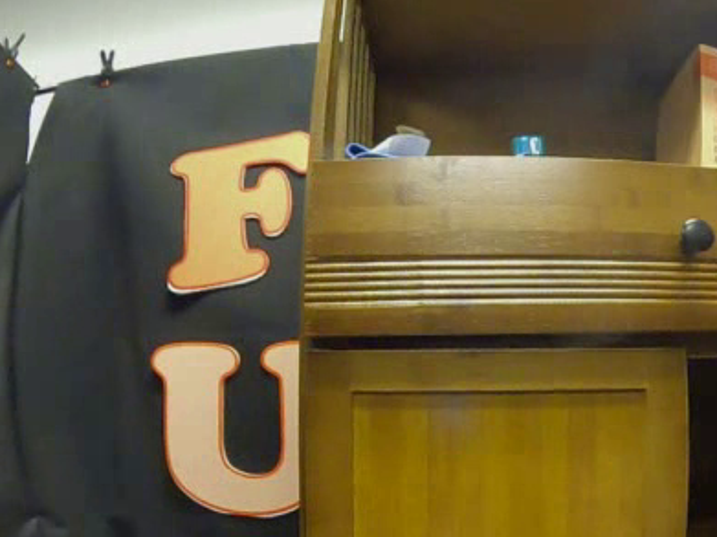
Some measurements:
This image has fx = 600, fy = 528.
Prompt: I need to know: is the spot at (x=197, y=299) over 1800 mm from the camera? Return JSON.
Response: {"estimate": false}

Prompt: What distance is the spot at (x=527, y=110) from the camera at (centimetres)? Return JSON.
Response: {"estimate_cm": 89}

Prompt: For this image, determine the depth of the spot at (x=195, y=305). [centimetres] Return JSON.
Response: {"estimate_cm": 99}

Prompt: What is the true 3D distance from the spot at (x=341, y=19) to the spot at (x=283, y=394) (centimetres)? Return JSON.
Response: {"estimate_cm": 64}

